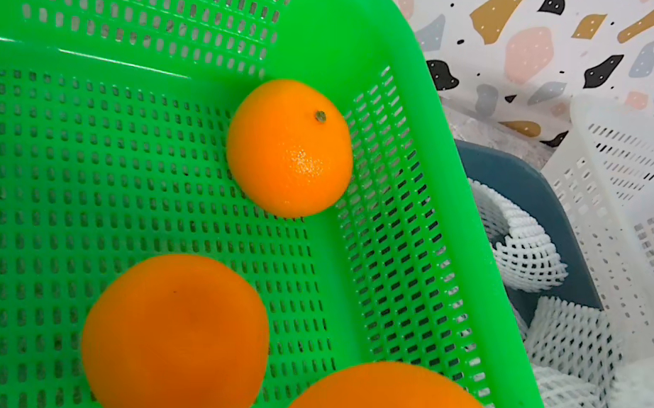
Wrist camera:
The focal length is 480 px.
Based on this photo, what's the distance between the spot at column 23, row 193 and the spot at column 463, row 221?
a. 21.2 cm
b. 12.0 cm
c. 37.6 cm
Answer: a.
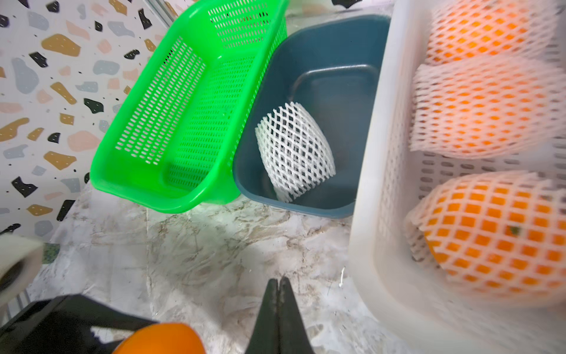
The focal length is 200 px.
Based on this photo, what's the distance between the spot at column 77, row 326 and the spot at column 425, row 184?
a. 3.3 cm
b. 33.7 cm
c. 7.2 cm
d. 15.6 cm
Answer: b.
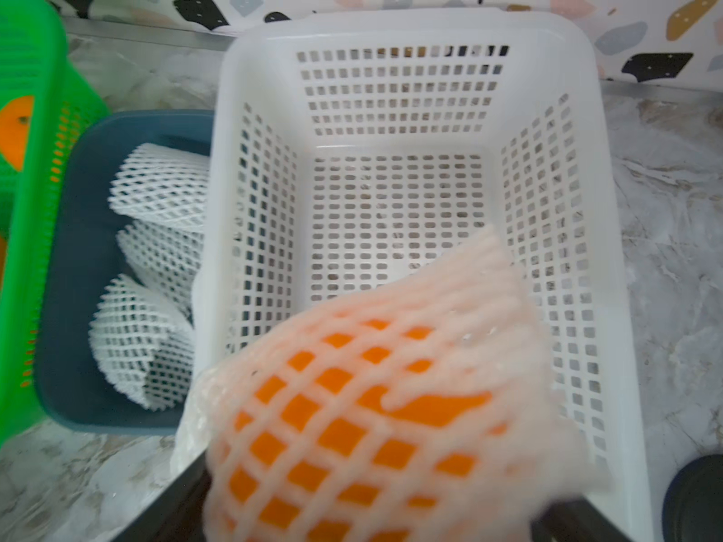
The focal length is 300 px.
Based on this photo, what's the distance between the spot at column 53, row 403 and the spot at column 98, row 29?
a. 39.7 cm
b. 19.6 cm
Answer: a.
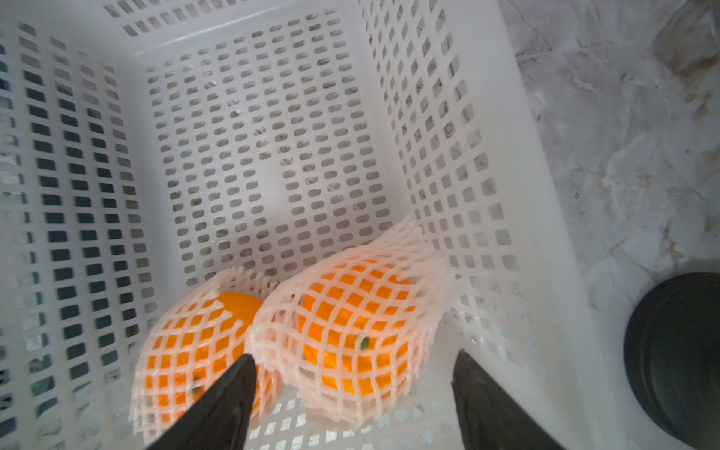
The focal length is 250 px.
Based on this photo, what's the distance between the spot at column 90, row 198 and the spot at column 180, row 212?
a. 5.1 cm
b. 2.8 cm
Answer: a.
